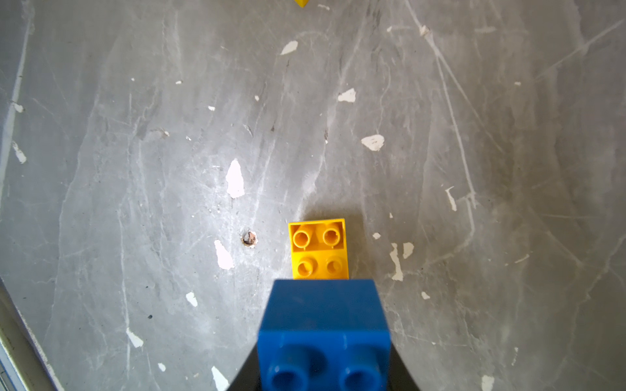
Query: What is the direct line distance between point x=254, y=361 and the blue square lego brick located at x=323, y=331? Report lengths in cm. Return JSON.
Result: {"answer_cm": 2.7}
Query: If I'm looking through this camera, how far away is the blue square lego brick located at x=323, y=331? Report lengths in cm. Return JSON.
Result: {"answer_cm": 5.7}
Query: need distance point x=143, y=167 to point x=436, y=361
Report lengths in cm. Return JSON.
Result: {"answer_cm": 22.8}
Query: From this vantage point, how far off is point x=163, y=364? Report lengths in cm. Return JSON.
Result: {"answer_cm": 16.1}
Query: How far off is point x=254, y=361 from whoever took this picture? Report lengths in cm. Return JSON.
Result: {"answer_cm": 6.7}
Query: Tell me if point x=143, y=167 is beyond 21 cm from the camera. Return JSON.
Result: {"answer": false}
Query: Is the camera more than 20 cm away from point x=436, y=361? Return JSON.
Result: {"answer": false}
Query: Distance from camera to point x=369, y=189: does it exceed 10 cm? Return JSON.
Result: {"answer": true}
